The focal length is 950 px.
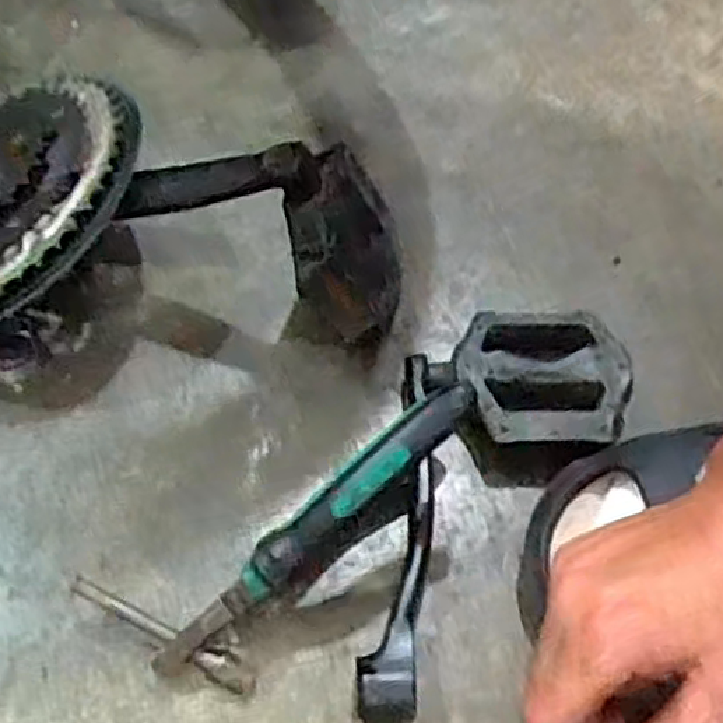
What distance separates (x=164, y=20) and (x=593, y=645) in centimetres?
52.3

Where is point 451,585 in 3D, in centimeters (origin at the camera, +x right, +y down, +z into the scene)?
(4.6, 11.5, 48.3)

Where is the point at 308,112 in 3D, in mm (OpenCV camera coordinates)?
(-37, -169, 662)

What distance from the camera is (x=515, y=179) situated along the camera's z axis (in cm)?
63.6

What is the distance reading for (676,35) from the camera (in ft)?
2.37

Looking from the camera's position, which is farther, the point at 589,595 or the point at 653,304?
the point at 653,304

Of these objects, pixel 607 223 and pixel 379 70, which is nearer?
pixel 607 223

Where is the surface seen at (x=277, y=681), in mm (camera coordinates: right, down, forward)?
(-41, 155, 450)

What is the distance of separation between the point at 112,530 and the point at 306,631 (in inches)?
4.42

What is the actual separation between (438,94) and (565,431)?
0.921 feet

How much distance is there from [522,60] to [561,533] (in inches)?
14.46

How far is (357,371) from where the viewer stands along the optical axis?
0.55 m

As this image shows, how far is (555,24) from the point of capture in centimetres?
72.3

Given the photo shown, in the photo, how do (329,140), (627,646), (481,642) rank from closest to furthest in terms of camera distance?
(627,646), (481,642), (329,140)

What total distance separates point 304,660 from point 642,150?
412 mm

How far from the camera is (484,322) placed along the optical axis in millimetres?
541

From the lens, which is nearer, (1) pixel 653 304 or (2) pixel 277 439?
(2) pixel 277 439

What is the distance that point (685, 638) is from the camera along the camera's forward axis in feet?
1.20

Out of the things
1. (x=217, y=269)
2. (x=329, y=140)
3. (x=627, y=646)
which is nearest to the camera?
(x=627, y=646)

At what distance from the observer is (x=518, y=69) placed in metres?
0.69

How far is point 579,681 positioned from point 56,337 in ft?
1.14

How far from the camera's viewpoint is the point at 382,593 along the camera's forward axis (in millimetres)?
480

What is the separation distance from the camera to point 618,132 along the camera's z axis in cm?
66.4
